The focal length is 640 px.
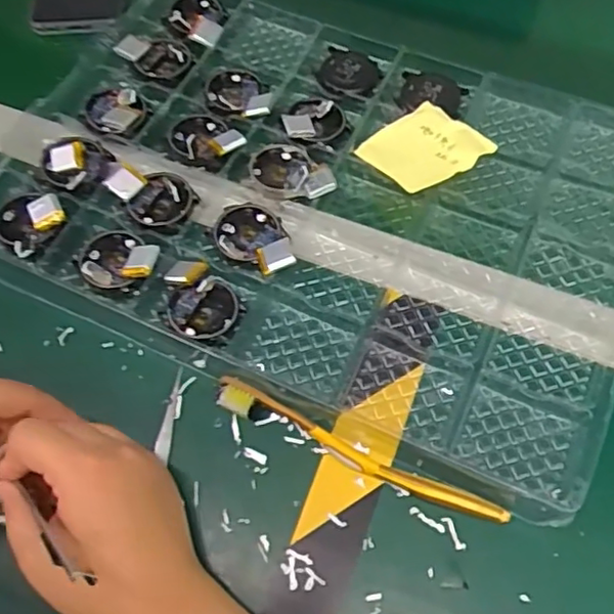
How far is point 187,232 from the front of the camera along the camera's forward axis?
438mm

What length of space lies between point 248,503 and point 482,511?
13.2 cm

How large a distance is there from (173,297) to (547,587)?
27.7 cm

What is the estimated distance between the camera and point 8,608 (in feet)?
1.123

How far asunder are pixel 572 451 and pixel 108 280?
11.89 inches

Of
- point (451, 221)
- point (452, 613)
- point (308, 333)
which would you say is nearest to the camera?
point (452, 613)

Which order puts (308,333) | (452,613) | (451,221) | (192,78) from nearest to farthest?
(452,613) < (308,333) < (451,221) < (192,78)

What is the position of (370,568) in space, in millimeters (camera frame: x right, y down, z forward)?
(35, 144, 354)

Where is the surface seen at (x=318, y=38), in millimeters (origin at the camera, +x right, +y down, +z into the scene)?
(10, -217, 521)

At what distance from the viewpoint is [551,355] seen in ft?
1.318

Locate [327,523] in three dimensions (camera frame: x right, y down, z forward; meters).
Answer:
(0.012, 0.123, 0.365)

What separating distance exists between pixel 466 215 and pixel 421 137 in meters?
0.069

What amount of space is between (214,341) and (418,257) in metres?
0.148

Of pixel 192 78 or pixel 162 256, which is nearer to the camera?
pixel 162 256

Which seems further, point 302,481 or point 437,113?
point 437,113

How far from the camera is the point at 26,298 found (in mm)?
421

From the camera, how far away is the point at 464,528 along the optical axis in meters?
0.363

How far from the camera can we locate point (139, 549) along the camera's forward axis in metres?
0.296

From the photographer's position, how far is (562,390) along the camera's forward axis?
0.390 meters

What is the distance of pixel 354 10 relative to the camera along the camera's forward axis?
0.638m

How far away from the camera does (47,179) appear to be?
1.490 feet

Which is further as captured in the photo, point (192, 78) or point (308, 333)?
point (192, 78)

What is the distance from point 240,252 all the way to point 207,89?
0.506ft
